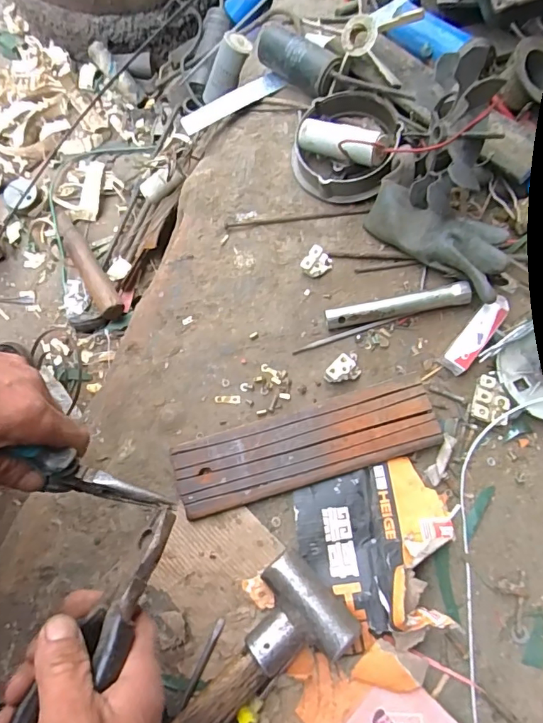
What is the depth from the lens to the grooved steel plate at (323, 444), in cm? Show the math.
Opposite edges: (176, 486), (432, 406)
Actual span across the view: about 26.5 cm
Span in pixels = sqrt((432 - 176)^2 + (486 - 406)^2) = 268 px
Focal length: about 470 px
Depth = focal length * actual span / span in pixels = 470 * 26.5 / 268 = 46.5 cm
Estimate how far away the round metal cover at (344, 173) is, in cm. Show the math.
Opposite edges: (347, 90), (347, 204)
Actual span across the view: about 13.3 cm
Span in pixels = 204 - 90 = 114 px
Depth = focal length * actual span / span in pixels = 470 * 13.3 / 114 = 54.8 cm
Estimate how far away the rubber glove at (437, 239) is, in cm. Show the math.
Opposite edges: (379, 188), (507, 265)
Actual span across the view: about 16.1 cm
Span in pixels = sqrt((507 - 379)^2 + (265 - 188)^2) = 149 px
Depth = focal length * actual span / span in pixels = 470 * 16.1 / 149 = 50.8 cm
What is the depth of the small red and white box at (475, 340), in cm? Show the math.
Opposite edges: (504, 297), (449, 370)
Actual span across the view: about 9.6 cm
Span in pixels = sqrt((504 - 449)^2 + (370 - 297)^2) = 91 px
Depth = focal length * actual span / span in pixels = 470 * 9.6 / 91 = 49.6 cm
